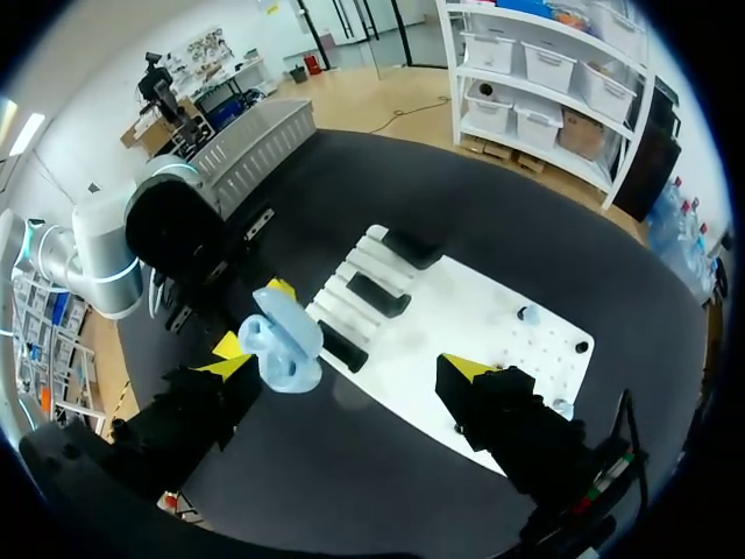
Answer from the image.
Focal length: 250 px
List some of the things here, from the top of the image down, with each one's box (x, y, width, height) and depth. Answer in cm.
- white storage bin: [464, 82, 49, 52]; 106.8 cm
- gray plastic crate: [191, 99, 126, 119]; 36.5 cm
- cardboard box: [460, 135, 27, 19]; 134.3 cm
- cardboard box: [484, 141, 29, 20]; 124.5 cm
- cardboard box: [517, 153, 29, 21]; 113.3 cm
- white pegboard tray: [307, 226, 288, 248]; 22.2 cm
- plastic water bottle: [237, 288, 85, 106]; 11.3 cm

